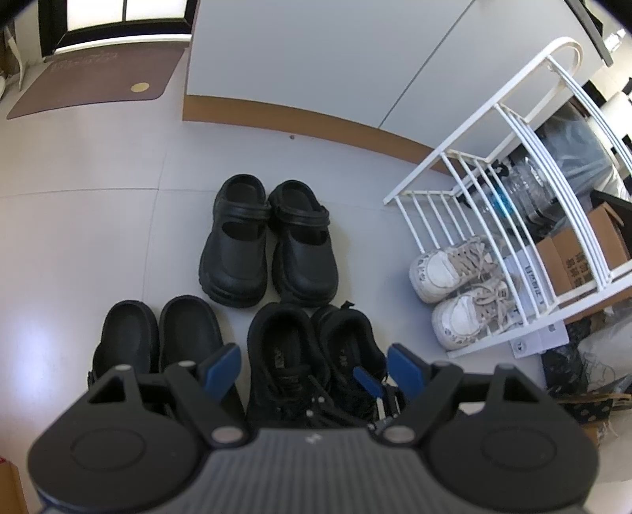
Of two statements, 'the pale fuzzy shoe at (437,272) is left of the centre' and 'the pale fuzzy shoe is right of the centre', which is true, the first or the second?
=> the second
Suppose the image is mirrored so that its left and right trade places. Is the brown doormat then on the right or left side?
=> right
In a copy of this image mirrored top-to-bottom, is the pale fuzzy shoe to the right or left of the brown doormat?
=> right
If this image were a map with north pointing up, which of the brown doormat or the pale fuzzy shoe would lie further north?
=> the brown doormat
